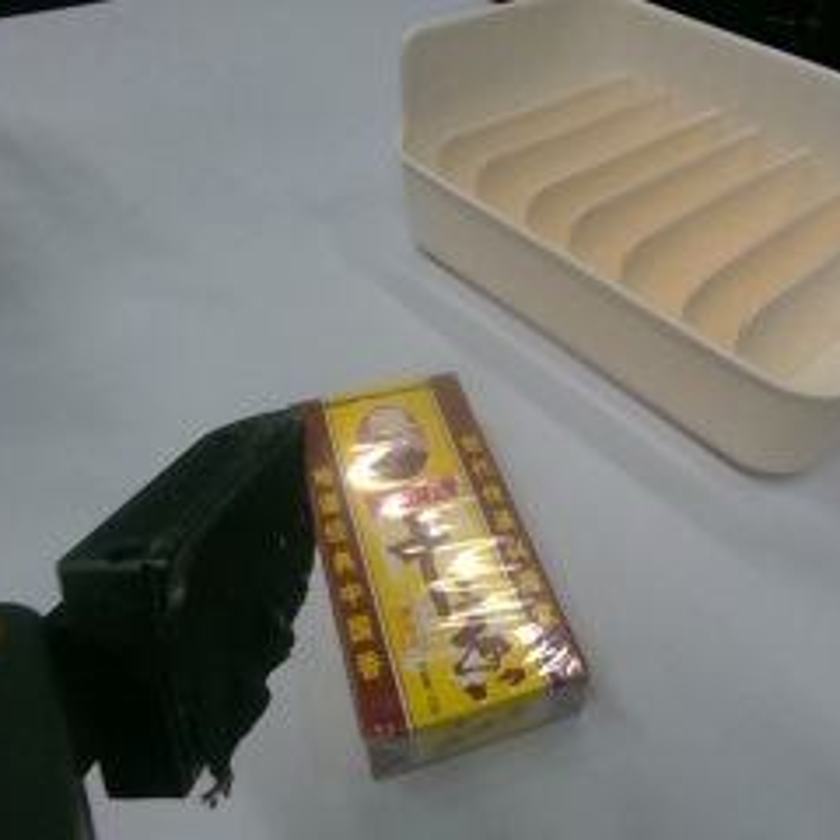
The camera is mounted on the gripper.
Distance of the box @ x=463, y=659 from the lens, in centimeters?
About 19.3 cm from the camera.

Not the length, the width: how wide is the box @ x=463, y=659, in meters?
Somewhere near 0.058 m.

